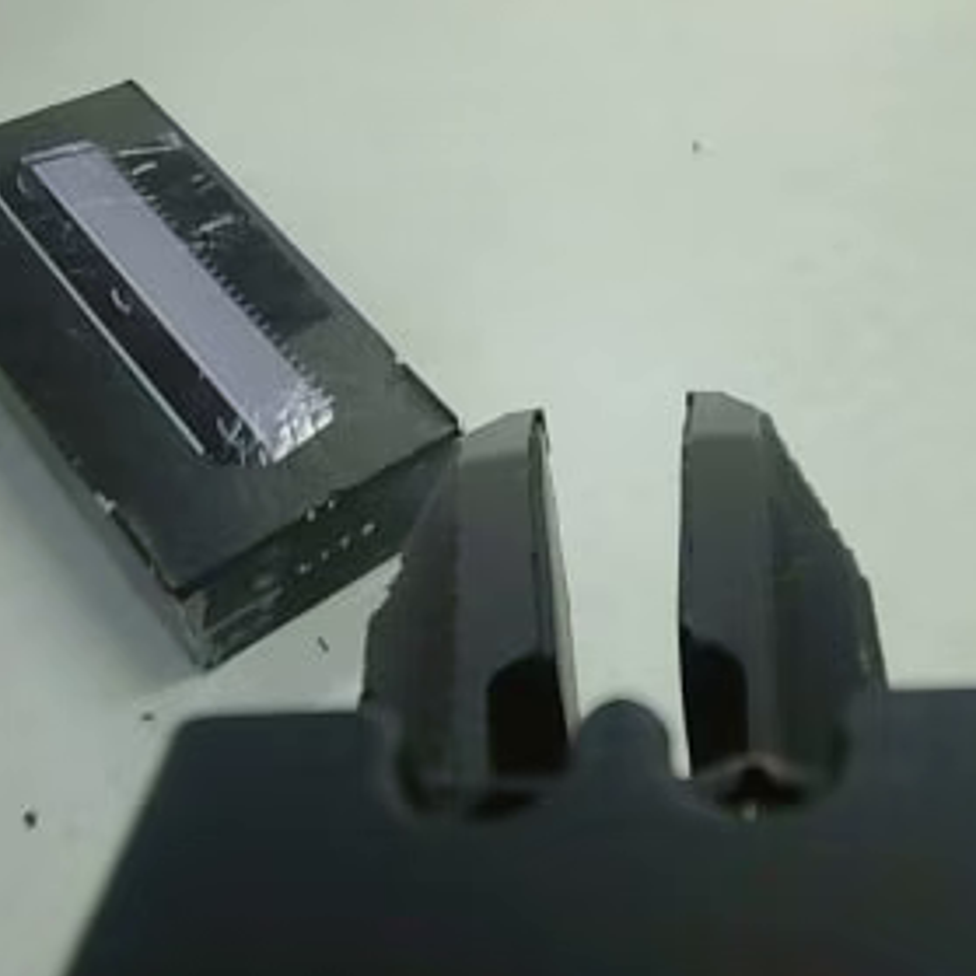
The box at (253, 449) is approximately 5.9 cm in width.
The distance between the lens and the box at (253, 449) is 17.7 cm.
